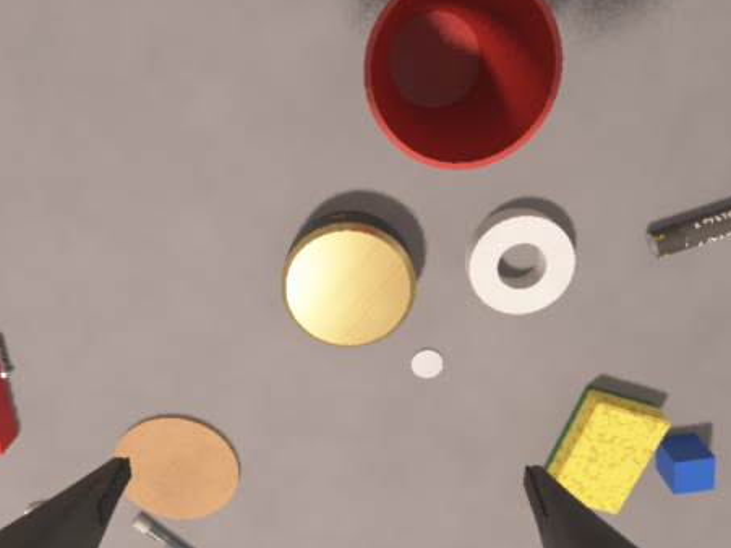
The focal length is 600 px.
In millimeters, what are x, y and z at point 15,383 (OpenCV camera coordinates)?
(-255, 80, 438)

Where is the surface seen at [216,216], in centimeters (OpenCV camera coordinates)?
(-9.7, -3.8, 39.3)

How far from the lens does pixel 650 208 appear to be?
0.393 meters

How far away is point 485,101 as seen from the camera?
0.328m

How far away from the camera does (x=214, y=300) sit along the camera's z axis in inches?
16.34

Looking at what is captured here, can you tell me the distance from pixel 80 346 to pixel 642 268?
1.292 ft

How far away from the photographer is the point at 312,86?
363 millimetres

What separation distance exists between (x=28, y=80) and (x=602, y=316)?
400mm

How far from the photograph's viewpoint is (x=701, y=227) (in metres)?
0.381

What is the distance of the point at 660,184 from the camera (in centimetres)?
38.7

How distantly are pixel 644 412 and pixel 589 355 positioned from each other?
0.053 metres

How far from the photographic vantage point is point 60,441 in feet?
1.501

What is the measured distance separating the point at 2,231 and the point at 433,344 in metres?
0.299

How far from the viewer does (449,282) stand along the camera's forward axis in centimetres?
41.2
